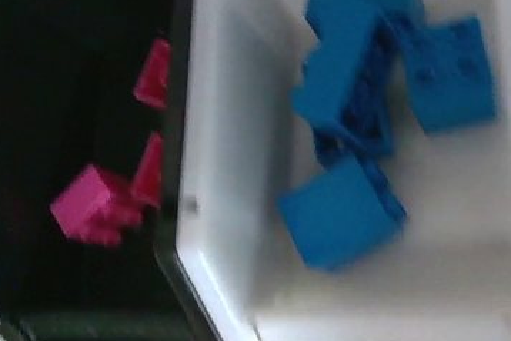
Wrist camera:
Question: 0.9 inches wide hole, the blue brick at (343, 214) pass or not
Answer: no

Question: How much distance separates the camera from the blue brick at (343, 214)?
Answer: 0.221 meters

